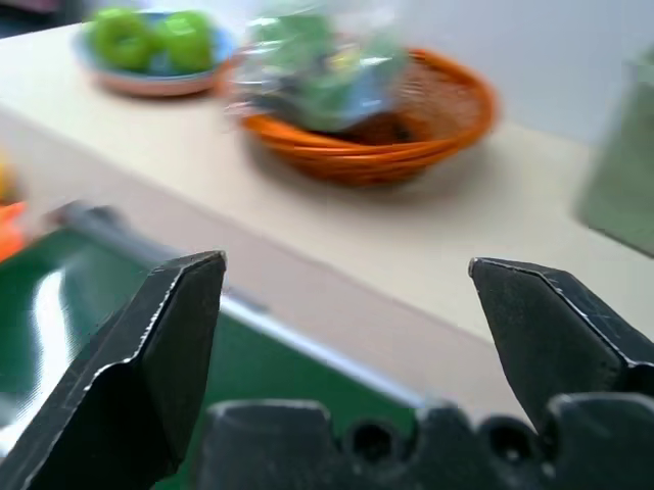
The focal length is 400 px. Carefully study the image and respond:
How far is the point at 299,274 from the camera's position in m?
0.281

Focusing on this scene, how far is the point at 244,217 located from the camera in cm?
32.4

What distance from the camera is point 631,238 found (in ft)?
1.080

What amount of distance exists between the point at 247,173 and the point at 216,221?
0.074 meters

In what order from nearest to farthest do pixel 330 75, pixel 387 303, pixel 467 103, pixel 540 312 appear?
pixel 540 312 < pixel 387 303 < pixel 330 75 < pixel 467 103

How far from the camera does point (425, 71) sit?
1.378 feet

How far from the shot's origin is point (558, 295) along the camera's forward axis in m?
0.072

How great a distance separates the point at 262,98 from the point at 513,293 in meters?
0.291

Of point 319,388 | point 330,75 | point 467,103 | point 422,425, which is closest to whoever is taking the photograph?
point 422,425

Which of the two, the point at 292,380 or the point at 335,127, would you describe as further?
the point at 335,127

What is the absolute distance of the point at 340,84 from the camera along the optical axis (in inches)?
13.18

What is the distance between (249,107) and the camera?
332 mm

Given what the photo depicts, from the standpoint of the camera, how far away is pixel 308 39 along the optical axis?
324 mm

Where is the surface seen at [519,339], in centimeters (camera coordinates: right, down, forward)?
(4.1, 2.0, 8.3)

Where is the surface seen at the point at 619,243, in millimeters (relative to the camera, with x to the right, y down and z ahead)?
(262, -1, 354)

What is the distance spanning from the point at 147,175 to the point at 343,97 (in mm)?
184

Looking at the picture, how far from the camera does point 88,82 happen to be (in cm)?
48.8

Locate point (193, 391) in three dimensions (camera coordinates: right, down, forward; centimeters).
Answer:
(-2.4, 2.7, 7.4)

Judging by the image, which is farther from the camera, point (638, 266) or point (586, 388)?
point (638, 266)

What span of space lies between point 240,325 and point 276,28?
0.246m

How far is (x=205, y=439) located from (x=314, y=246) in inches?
10.13

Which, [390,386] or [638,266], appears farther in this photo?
[638,266]

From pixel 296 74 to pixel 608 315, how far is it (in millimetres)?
303
